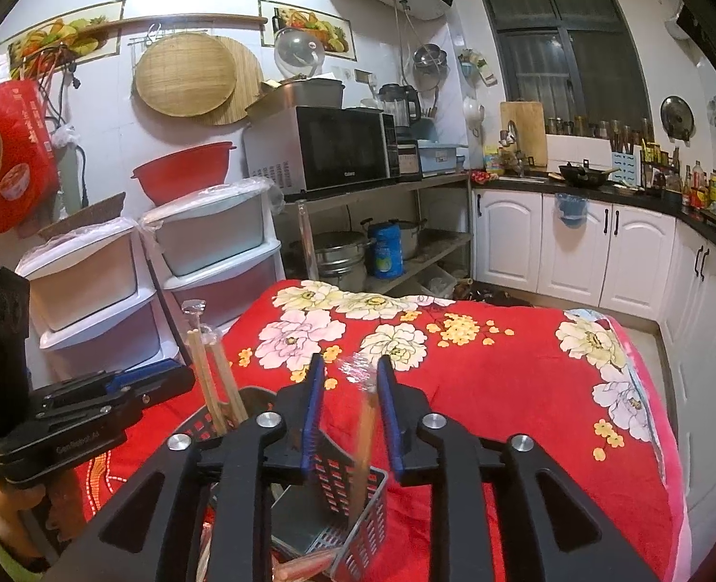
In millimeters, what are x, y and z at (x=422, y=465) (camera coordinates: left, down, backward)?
(-16, 43, -62)

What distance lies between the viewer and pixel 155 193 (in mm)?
579

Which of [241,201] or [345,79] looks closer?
[241,201]

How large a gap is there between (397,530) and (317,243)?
83.0 cm

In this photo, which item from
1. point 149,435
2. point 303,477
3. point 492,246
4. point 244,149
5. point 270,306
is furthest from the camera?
point 492,246

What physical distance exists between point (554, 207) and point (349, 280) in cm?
117.0

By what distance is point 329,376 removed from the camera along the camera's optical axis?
419mm

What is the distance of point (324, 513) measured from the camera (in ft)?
0.681

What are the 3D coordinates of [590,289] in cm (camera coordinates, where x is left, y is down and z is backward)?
(-129.2, -0.7, -125.6)

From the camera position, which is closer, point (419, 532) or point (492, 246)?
point (419, 532)

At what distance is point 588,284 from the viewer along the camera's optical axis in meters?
1.260

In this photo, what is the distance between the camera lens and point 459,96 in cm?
154.2

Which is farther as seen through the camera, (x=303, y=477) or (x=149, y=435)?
(x=149, y=435)

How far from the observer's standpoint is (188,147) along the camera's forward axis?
79.1 cm

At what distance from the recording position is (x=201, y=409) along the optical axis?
22.1 centimetres

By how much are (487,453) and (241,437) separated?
6.6cm

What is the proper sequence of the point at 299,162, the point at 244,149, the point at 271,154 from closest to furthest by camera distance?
the point at 299,162 < the point at 271,154 < the point at 244,149

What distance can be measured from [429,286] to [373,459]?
46.15 inches

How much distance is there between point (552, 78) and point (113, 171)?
8.514 ft

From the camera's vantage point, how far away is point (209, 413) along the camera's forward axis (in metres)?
0.222

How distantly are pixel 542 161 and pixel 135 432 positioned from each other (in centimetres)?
230.8

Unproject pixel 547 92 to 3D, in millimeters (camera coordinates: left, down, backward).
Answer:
(-1392, -1434, -1438)

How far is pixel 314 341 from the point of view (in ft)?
1.628
